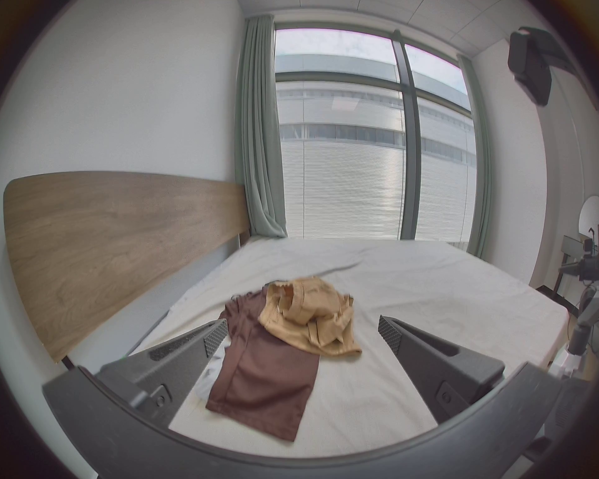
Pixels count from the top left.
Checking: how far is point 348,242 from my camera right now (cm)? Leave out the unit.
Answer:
136.1
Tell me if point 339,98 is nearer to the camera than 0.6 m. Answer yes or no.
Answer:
no
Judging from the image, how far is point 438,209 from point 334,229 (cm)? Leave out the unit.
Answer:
117.6
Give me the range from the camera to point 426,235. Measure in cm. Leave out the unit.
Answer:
146.2
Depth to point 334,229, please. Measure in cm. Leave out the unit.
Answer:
153.8
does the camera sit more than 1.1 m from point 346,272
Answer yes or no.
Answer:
no
